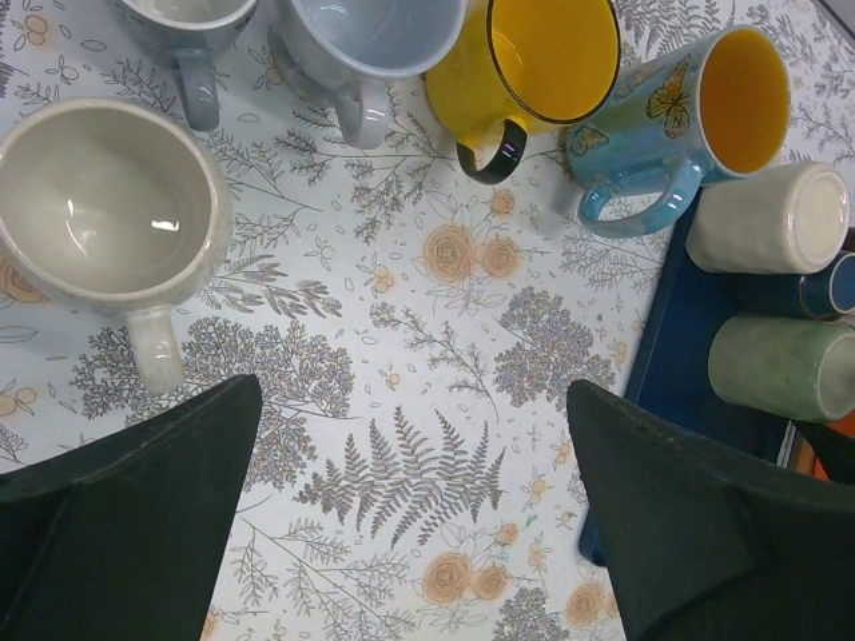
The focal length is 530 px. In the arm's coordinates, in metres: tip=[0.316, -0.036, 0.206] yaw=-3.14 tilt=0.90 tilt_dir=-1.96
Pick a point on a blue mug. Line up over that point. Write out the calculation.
Blue mug: at (692, 119)
Going straight down, the gripper lands at: (279, 335)
Gap right in the image ~ 0.201 m
Gap up in the image ~ 0.124 m
Image right, in the arm's axes = (cos(yaw), sin(yaw)) = (cos(-3.14), sin(-3.14)) = (-1.000, -0.002)
Image up, in the arm's axes = (-sin(yaw), cos(yaw)) = (0.002, -1.000)
Move = gap right * image right + gap up * image up = 0.201 * (-1.000, -0.002) + 0.124 * (0.002, -1.000) = (-0.201, -0.124) m
New position = tip + move = (0.316, -0.036) + (-0.201, -0.124) = (0.115, -0.160) m
Distance to move = sqrt((-0.201)**2 + (-0.124)**2) = 0.236 m
Lined up to begin with (within 0.02 m)? 0.236 >= 0.02, so no
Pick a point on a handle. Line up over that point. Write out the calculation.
Handle: at (687, 174)
Going straight down, the gripper lands at: (279, 335)
Gap right in the image ~ 0.212 m
Gap up in the image ~ 0.097 m
Image right, in the arm's axes = (cos(yaw), sin(yaw)) = (cos(-3.14), sin(-3.14)) = (-1.000, -0.002)
Image up, in the arm's axes = (-sin(yaw), cos(yaw)) = (0.002, -1.000)
Move = gap right * image right + gap up * image up = 0.212 * (-1.000, -0.002) + 0.097 * (0.002, -1.000) = (-0.212, -0.097) m
New position = tip + move = (0.316, -0.036) + (-0.212, -0.097) = (0.104, -0.133) m
Distance to move = sqrt((-0.212)**2 + (-0.097)**2) = 0.233 m
Lined up to begin with (within 0.02 m)? 0.233 >= 0.02, so no
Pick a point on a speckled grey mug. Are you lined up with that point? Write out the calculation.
Speckled grey mug: at (116, 206)
Going straight down, the gripper lands at: (279, 335)
Gap right in the image ~ -0.084 m
Gap up in the image ~ 0.070 m
Image right, in the arm's axes = (cos(yaw), sin(yaw)) = (cos(-3.14), sin(-3.14)) = (-1.000, -0.002)
Image up, in the arm's axes = (-sin(yaw), cos(yaw)) = (0.002, -1.000)
Move = gap right * image right + gap up * image up = -0.084 * (-1.000, -0.002) + 0.070 * (0.002, -1.000) = (0.084, -0.070) m
New position = tip + move = (0.316, -0.036) + (0.084, -0.070) = (0.400, -0.106) m
Distance to move = sqrt(0.084**2 + (-0.070)**2) = 0.109 m
Lined up (within 0.02 m)? 0.109 >= 0.02, so no
